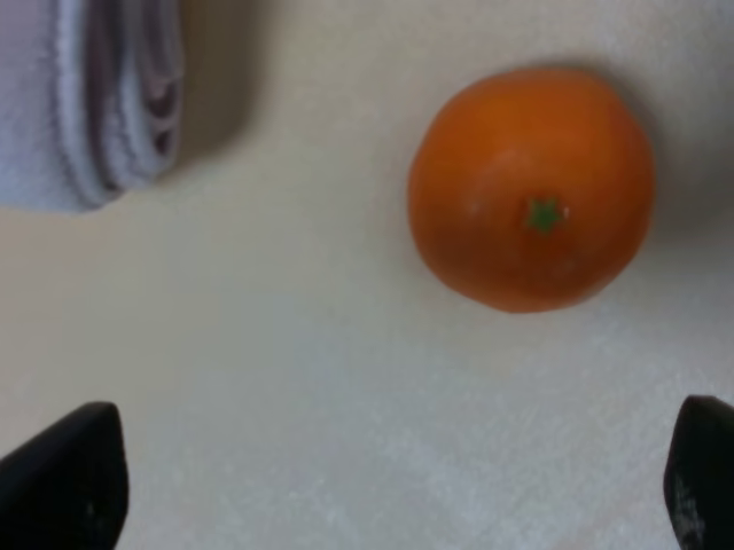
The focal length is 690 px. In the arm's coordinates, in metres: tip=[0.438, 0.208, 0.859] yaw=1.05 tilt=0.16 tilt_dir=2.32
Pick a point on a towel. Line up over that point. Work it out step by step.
Towel: at (93, 68)
Spot straight below the gripper: (364, 269)
Offset right in the image ≈ -0.067 m
Offset up in the image ≈ 0.067 m
Image right, in the arm's axes = (cos(yaw), sin(yaw)) = (cos(1.05), sin(1.05)) = (0.498, 0.867)
Image up, in the arm's axes = (-sin(yaw), cos(yaw)) = (-0.867, 0.498)
Move = offset right · image right + offset up · image up = -0.067 · (0.498, 0.867) + 0.067 · (-0.867, 0.498) = (-0.091, -0.025) m
New position = tip + move = (0.438, 0.208) + (-0.091, -0.025) = (0.347, 0.183) m
Length of the move = √((-0.091)² + (-0.025)²) = 0.094 m
Lined up already (within 0.02 m)? 0.094 ≥ 0.02, so no
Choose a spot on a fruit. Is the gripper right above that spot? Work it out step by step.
Fruit: at (531, 189)
Spot straight below the gripper: (364, 269)
Offset right in the image ≈ 0.044 m
Offset up in the image ≈ 0.036 m
Image right, in the arm's axes = (cos(yaw), sin(yaw)) = (cos(1.05), sin(1.05)) = (0.498, 0.867)
Image up, in the arm's axes = (-sin(yaw), cos(yaw)) = (-0.867, 0.498)
Move = offset right · image right + offset up · image up = 0.044 · (0.498, 0.867) + 0.036 · (-0.867, 0.498) = (-0.009, 0.056) m
New position = tip + move = (0.438, 0.208) + (-0.009, 0.056) = (0.429, 0.264) m
Length of the move = √((-0.009)² + 0.056²) = 0.057 m
Lined up (within 0.02 m)? 0.057 ≥ 0.02, so no
